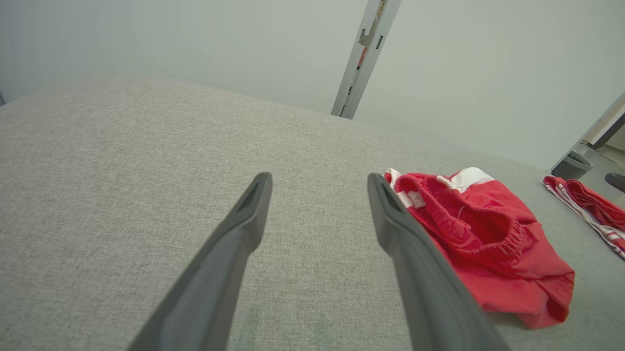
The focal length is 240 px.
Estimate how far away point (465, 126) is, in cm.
83.3
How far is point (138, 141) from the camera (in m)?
0.245
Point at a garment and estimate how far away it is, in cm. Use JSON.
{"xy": [480, 223], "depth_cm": 21.5}
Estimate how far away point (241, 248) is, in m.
0.071
